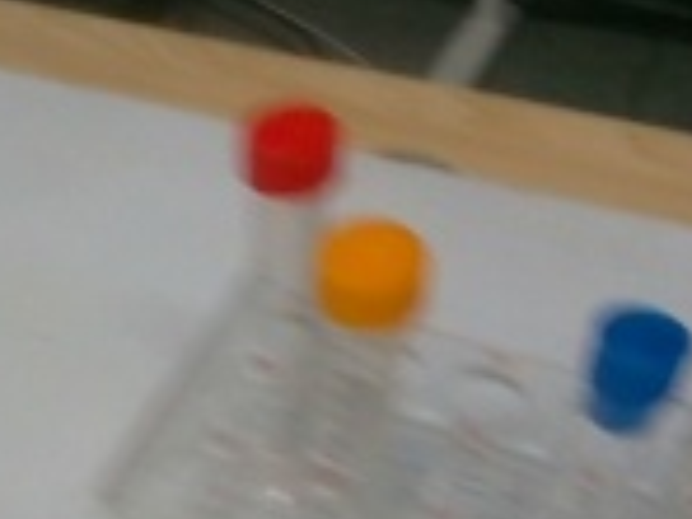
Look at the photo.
Input: How far off is the spot at pixel x=493, y=432 from whoever took this picture? In cm, please.
Output: 27 cm.
Input: Report the depth value at the spot at pixel x=619, y=516. In cm, please.
Output: 22 cm.
Input: Is it the case that the spot at pixel x=526, y=273 lies farther from the camera than the spot at pixel x=44, y=511? (Y/N)
Output: Y.
Input: Between the spot at pixel x=568, y=306 and the spot at pixel x=680, y=170, which is at greater depth?
Output: The spot at pixel x=680, y=170.
Input: What's the depth to the spot at pixel x=180, y=16? In cm, please.
Output: 182 cm.
